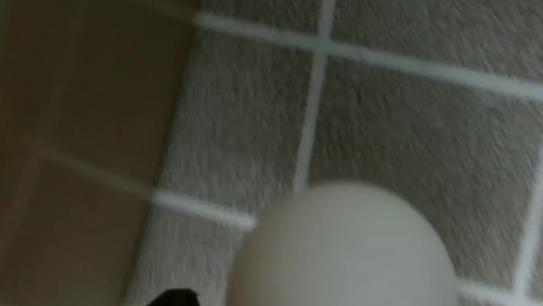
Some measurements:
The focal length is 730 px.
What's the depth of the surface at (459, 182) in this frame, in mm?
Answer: About 145 mm.
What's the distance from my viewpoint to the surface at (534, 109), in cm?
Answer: About 13.7 cm.
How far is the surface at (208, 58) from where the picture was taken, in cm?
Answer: About 16.7 cm.
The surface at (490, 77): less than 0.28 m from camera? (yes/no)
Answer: Yes.
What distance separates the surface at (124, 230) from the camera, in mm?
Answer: About 162 mm.
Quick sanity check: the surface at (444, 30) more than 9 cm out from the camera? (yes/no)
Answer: Yes.
